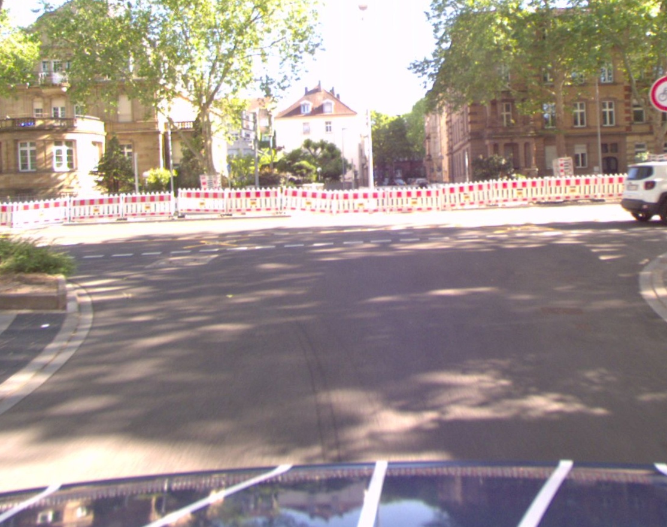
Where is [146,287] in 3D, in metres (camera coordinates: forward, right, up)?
(9.92, -3.15, -0.35)

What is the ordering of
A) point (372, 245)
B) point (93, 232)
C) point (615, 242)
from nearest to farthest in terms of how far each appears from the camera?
1. point (615, 242)
2. point (372, 245)
3. point (93, 232)

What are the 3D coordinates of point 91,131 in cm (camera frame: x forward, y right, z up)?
(4387, -1877, 1056)

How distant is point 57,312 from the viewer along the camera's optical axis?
8153 mm

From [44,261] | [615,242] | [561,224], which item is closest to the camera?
[44,261]

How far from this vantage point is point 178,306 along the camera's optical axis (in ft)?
26.8

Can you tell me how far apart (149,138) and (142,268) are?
122 feet

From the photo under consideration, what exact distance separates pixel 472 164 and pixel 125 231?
29.2m

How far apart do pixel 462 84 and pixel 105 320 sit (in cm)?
2900

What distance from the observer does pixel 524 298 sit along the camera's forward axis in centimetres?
728

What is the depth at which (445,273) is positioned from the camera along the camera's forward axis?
9.26m

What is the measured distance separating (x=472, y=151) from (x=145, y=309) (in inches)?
1543

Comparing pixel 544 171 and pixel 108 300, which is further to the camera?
pixel 544 171

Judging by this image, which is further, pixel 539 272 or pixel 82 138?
pixel 82 138

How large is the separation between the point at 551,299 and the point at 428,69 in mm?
34256

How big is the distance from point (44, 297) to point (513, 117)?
41457mm

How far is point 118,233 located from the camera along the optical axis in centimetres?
2000

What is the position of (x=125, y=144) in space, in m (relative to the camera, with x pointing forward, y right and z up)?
(41.50, -15.24, 9.03)

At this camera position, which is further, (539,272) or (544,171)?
(544,171)

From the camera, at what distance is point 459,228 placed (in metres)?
16.1

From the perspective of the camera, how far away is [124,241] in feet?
58.3

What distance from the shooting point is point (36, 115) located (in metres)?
46.9

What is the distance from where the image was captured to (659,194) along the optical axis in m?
12.9
